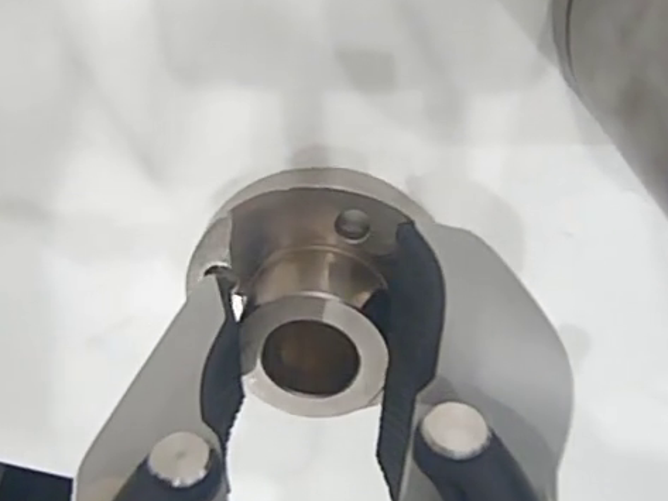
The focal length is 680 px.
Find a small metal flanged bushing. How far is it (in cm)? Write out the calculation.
Pixel: (298, 357)
Opposite edges: (267, 401), (324, 170)
Span in the image = sqrt((324 - 267)**2 + (401 - 170)**2) = 238 px
Actual span ~ 4.6 cm
Depth = focal length * actual span / span in the image = 680 * 4.6 / 238 = 13.1 cm
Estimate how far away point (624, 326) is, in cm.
14.0
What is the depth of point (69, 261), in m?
0.146
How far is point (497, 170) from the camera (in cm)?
12.4
